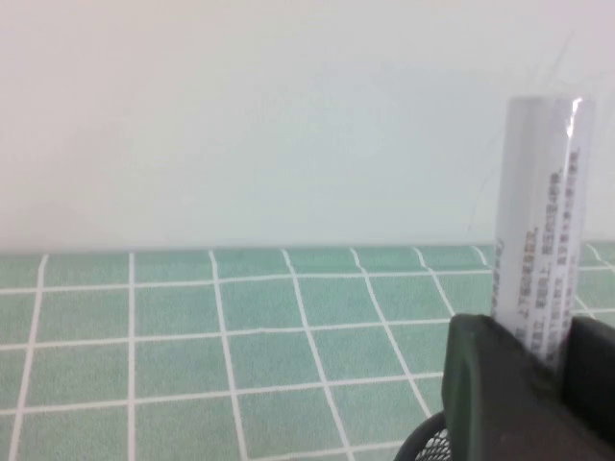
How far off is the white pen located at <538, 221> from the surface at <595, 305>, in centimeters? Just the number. 35.7
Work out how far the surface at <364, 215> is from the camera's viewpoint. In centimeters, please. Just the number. 42.0
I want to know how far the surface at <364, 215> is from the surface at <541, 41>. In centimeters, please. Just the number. 15.7
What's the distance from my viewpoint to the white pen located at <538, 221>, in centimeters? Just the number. 10.5
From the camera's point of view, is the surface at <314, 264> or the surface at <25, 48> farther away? surface at <314, 264>
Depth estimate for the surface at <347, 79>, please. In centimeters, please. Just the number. 34.7
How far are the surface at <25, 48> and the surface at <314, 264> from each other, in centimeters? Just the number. 21.7
